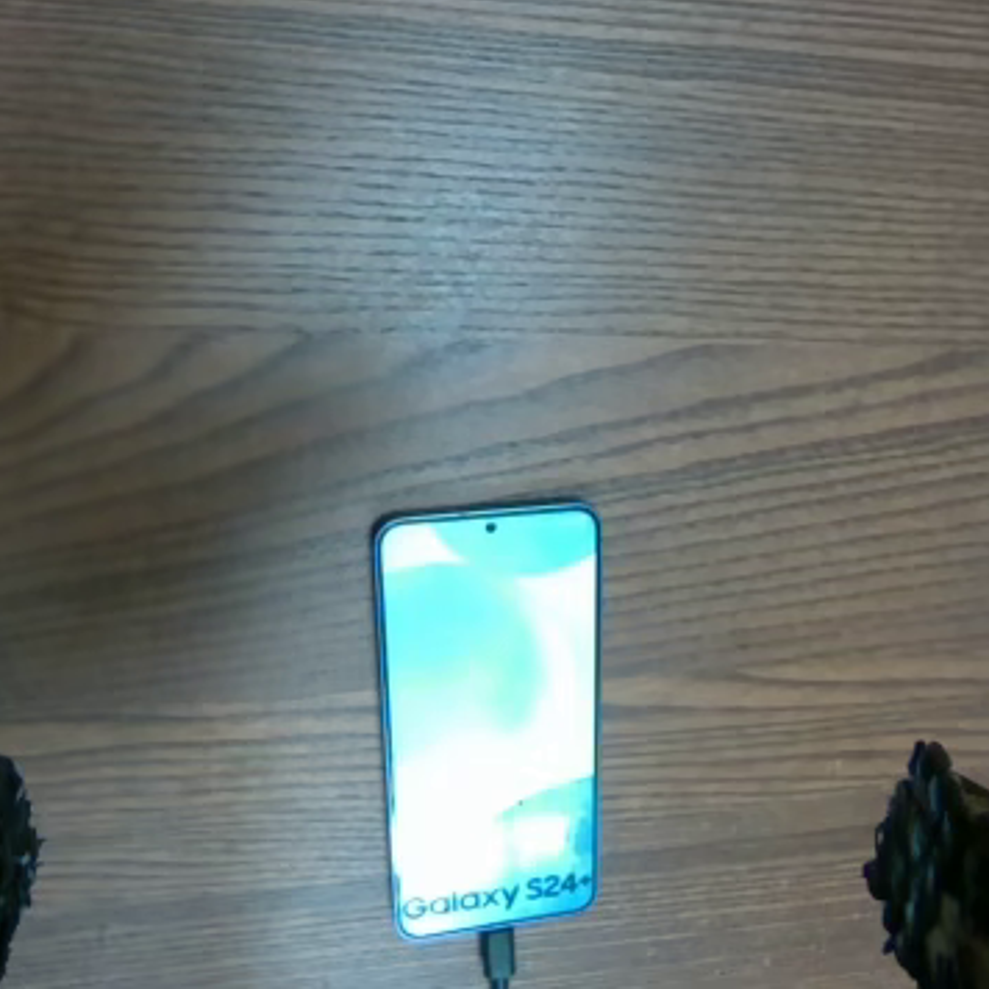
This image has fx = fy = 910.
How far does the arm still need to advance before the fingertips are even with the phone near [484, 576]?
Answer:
0.181m.
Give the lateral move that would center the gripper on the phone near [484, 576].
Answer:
Right by 0.004m.
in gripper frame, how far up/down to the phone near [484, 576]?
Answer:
Down by 0.082m.
